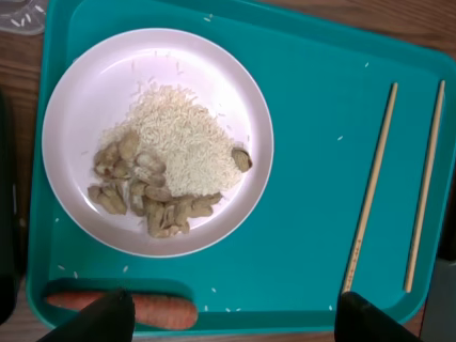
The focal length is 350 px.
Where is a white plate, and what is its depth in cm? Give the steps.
Location: (162, 57)
Edges: (42, 142), (272, 142)
Size in pixels = 272 - 42 = 230 px
True size ≈ 18.6 cm
Distance = focal length * true size / size in pixels = 350 * 18.6 / 230 = 28.3 cm
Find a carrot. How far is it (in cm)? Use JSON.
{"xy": [164, 311], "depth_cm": 30.2}
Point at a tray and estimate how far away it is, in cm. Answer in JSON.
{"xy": [262, 281], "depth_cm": 34.8}
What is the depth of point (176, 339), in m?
0.33
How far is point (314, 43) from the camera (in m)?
0.33
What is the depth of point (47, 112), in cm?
25.4
